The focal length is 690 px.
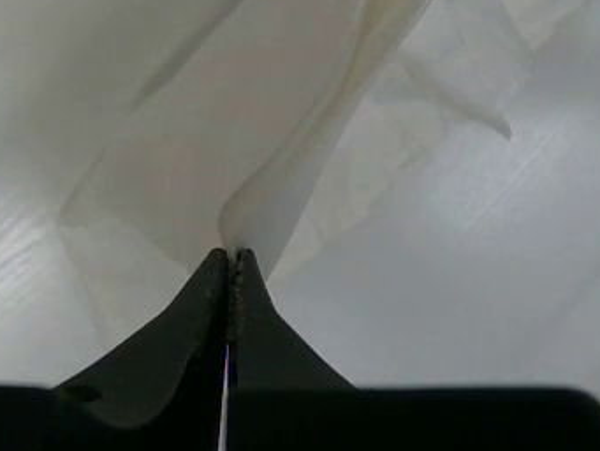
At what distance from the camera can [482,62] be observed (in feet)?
1.405

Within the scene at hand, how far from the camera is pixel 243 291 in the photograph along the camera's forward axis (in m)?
0.117

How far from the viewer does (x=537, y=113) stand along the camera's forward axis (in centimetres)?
45.9

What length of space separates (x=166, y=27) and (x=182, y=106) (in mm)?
53

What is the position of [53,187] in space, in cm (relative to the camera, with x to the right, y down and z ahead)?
(-13.9, -2.1, 38.0)

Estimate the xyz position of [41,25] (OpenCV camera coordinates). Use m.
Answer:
(-0.142, -0.110, 0.366)

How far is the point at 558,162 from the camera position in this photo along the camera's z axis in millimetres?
471

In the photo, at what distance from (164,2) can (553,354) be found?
0.348m

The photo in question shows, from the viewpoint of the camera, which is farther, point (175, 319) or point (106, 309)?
point (106, 309)

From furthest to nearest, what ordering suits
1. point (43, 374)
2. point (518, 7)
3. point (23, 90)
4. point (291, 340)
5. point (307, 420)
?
1. point (518, 7)
2. point (43, 374)
3. point (23, 90)
4. point (291, 340)
5. point (307, 420)

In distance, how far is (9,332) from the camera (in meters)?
0.384

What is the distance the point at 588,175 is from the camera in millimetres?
479

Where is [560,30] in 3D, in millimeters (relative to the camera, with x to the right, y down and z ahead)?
(170, -128, 455)

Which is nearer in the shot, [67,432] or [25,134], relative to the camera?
[67,432]

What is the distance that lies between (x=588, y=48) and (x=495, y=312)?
0.187m

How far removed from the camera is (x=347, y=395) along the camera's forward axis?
0.114 ft

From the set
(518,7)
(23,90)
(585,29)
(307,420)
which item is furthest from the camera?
(585,29)

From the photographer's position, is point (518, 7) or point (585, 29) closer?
point (518, 7)

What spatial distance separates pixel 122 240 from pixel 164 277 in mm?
33

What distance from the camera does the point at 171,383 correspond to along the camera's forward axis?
0.259 feet

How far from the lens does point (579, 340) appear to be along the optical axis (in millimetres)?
497

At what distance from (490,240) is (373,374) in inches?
4.56

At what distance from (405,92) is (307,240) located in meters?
0.106
